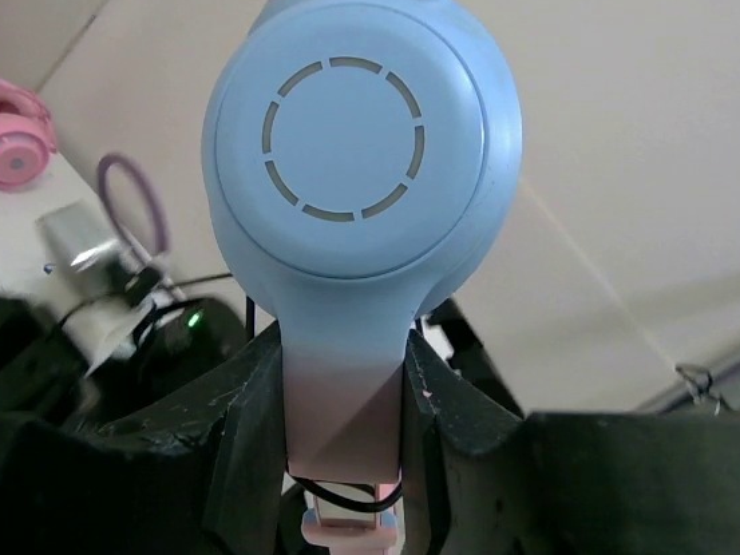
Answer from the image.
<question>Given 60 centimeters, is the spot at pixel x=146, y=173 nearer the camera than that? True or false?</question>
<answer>false</answer>
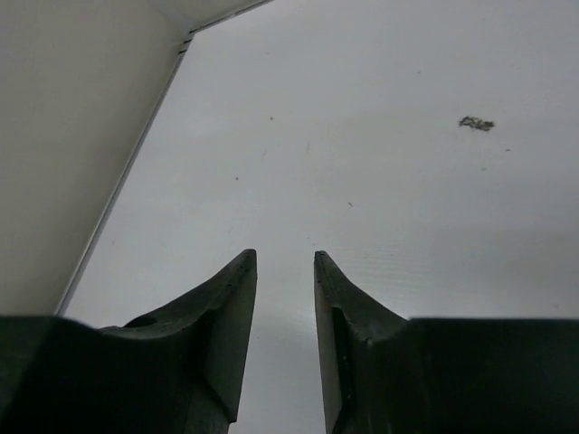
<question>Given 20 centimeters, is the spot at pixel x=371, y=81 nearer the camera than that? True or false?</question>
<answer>false</answer>
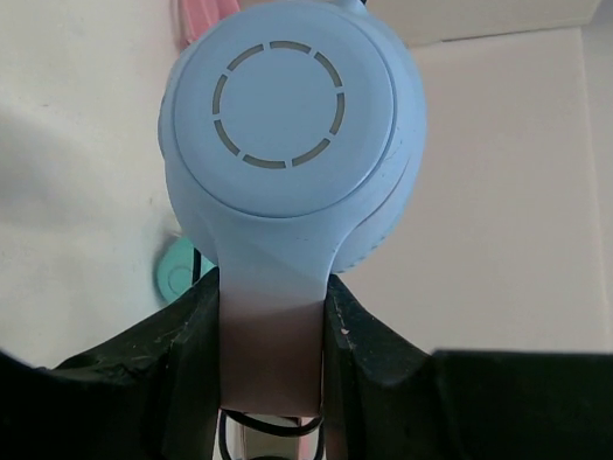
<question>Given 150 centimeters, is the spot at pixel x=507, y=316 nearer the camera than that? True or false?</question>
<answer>true</answer>
